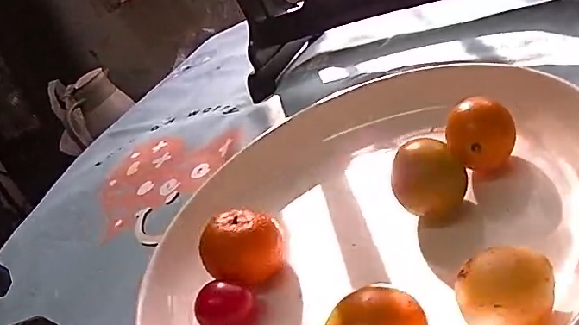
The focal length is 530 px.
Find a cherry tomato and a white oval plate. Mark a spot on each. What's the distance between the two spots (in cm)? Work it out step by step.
Cherry tomato: pixel (229, 310), depth ≈ 25.1 cm
White oval plate: pixel (563, 201), depth ≈ 23.2 cm
Gap in the image plane ≈ 16.7 cm
Depth gap = 25.1 − 23.2 = 1.9 cm
Distance = √(gap in the image plane² + depth gap²) = √(16.7² + 1.9²) = 16.8 cm
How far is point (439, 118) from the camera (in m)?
0.315
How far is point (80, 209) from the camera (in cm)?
46.9
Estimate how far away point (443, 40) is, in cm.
42.5
